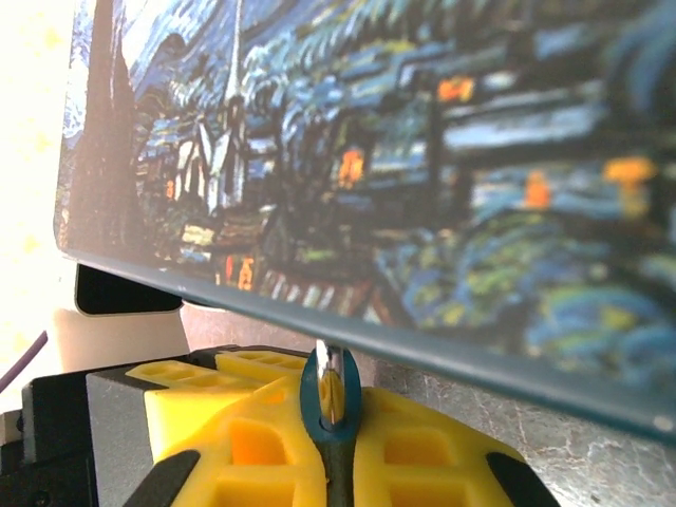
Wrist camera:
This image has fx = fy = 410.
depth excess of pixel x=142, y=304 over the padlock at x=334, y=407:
8.5cm
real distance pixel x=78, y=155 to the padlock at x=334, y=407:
9.0cm
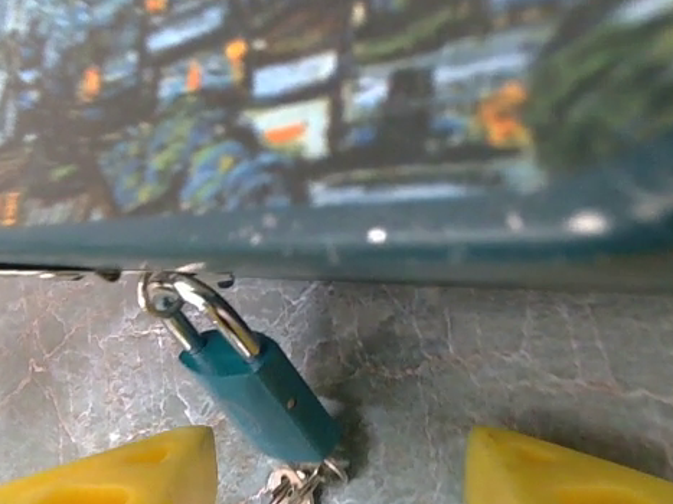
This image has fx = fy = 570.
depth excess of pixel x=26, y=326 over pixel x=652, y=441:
14.3cm
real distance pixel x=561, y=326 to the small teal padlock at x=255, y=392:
5.2cm
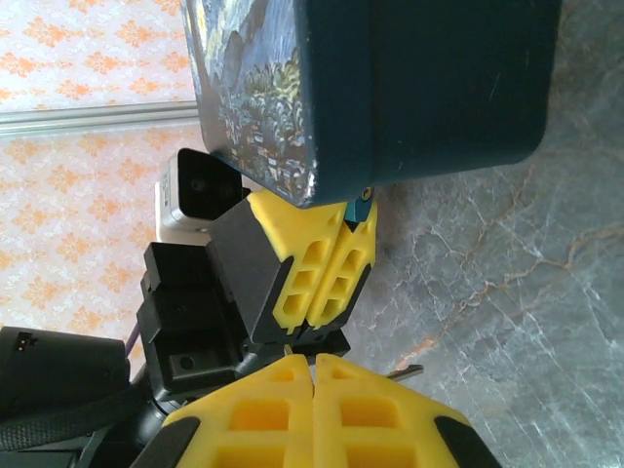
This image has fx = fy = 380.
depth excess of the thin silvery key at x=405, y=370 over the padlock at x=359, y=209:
5.5cm
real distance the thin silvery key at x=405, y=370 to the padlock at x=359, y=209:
10.5cm
